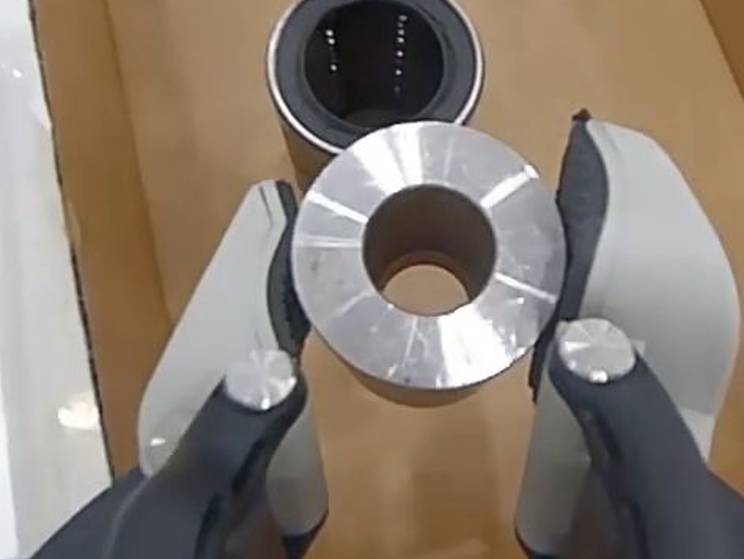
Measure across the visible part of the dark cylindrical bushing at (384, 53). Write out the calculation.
Actual size ~ 5.0 cm
Endpoints: (270, 95), (469, 24)
Size in the image = sqrt((469 - 270)**2 + (95 - 24)**2) = 211 px
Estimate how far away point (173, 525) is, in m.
0.071
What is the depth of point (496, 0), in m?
0.260
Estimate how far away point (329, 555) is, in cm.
20.5
